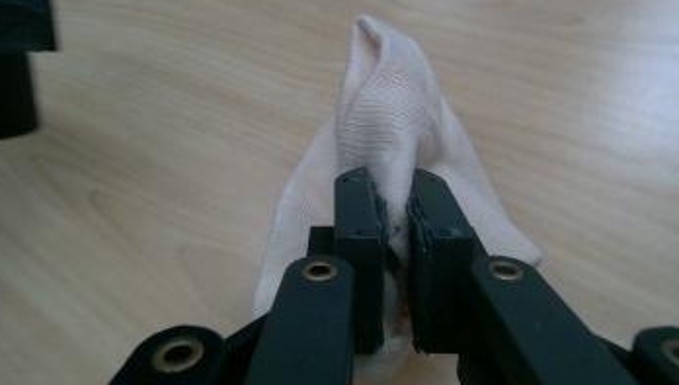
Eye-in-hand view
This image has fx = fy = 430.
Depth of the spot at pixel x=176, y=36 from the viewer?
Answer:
About 26.7 centimetres from the camera.
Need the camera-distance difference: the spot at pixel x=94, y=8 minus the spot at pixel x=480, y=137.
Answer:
10.9 centimetres farther.
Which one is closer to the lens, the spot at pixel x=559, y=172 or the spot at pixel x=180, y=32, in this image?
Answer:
The nearer one is the spot at pixel x=559, y=172.
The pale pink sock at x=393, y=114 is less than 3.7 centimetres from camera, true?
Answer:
no
